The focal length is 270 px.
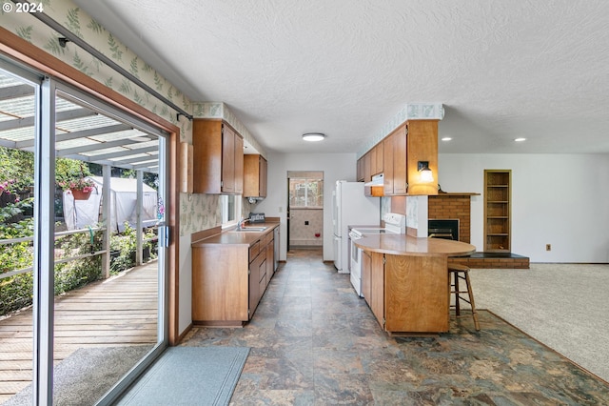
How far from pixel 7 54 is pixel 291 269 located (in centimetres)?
466

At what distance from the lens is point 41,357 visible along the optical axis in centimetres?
134

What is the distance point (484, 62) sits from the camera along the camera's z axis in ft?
6.65

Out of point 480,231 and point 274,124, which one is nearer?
point 274,124

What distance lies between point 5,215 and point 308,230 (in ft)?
22.7

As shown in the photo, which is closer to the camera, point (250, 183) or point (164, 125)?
point (164, 125)

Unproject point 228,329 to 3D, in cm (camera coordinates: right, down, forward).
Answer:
(-78, 130, 282)

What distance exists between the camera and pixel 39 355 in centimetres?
134

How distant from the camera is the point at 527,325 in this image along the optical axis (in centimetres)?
294

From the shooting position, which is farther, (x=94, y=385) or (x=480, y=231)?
(x=480, y=231)

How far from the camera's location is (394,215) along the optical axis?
3.85 metres

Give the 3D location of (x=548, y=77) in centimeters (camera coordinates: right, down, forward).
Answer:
(204, -105, 228)

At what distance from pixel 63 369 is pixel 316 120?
330 cm

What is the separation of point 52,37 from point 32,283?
1197 mm

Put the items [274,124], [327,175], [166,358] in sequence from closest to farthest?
1. [166,358]
2. [274,124]
3. [327,175]

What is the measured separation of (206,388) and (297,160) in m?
4.65

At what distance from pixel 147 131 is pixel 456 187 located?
592 cm

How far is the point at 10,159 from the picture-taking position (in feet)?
4.03

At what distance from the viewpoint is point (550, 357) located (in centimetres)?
232

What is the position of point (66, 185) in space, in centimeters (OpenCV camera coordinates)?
(-133, -10, 152)

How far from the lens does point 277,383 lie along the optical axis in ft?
6.50

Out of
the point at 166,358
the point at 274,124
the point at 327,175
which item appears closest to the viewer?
the point at 166,358

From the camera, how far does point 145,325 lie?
8.20 ft
